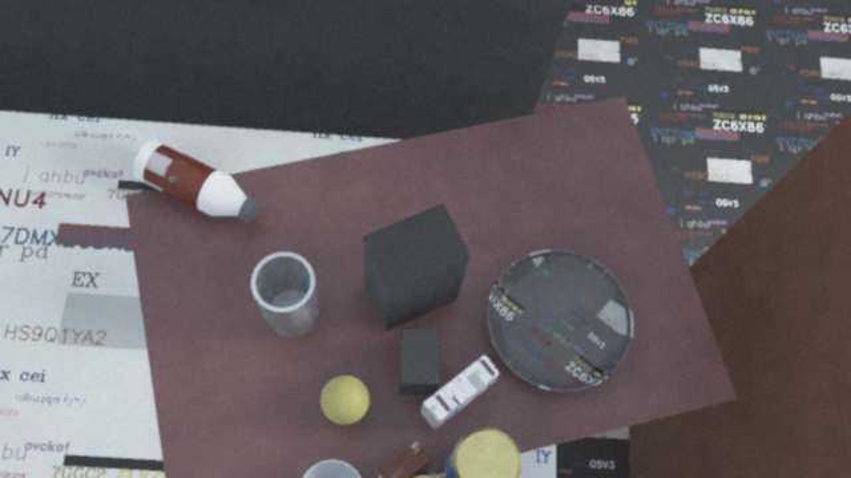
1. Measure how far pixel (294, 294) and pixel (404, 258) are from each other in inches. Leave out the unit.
8.4
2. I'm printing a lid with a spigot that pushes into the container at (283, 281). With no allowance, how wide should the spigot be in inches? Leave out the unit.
2.4
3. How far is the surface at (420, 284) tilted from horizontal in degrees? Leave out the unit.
90
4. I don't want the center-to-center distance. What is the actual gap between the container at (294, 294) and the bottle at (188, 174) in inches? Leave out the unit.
3.6
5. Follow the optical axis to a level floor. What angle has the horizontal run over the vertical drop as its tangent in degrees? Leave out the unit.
21
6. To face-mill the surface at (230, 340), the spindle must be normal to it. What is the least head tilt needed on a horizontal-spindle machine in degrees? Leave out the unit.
90
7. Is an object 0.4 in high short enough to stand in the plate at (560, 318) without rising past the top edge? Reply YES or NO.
YES
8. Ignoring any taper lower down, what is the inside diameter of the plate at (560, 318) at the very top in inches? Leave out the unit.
7.0
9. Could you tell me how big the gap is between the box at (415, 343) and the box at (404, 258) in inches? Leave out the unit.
0.8
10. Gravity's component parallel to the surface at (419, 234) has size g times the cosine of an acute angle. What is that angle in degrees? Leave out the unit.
90
